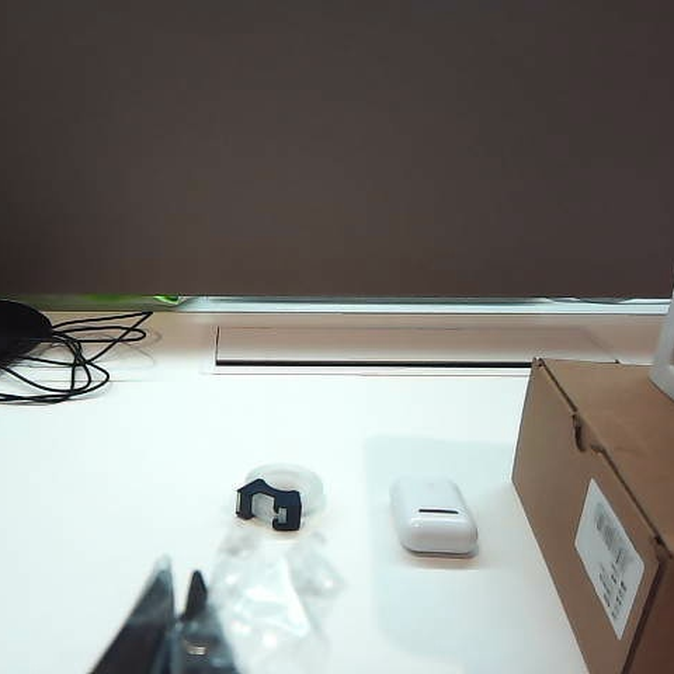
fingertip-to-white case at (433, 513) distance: 293 millimetres.
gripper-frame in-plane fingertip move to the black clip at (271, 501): Right 24 millimetres and down 191 millimetres.
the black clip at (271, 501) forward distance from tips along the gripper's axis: 222 millimetres.
